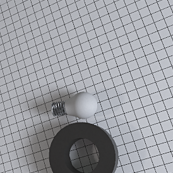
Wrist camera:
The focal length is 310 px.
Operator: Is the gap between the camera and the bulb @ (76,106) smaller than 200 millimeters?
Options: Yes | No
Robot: No
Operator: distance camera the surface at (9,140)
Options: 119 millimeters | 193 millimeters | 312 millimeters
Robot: 312 millimeters
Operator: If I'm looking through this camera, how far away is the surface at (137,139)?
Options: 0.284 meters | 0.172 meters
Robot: 0.284 meters
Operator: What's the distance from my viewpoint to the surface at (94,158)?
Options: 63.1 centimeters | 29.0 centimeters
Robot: 29.0 centimeters
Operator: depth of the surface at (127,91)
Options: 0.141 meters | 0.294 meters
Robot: 0.294 meters
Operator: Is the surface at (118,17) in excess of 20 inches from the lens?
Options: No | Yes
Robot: No
